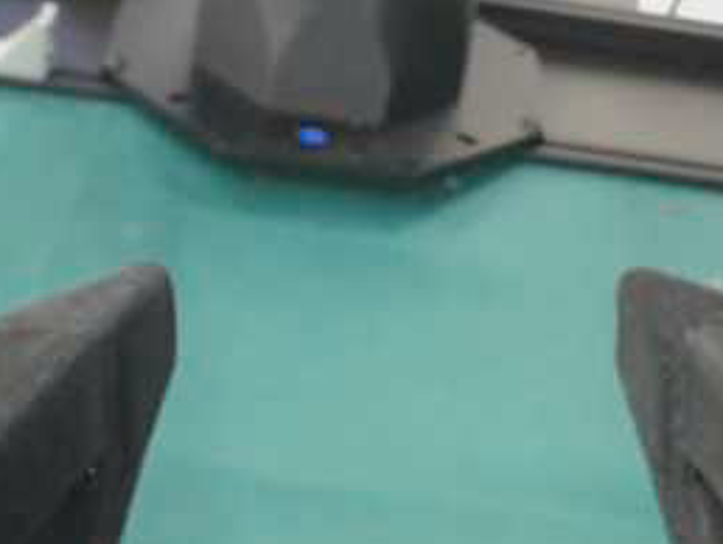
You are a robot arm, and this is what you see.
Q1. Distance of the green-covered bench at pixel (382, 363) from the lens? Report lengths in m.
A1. 0.655 meters

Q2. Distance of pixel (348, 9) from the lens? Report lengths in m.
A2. 0.753 meters

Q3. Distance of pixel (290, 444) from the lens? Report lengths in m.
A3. 0.607 meters

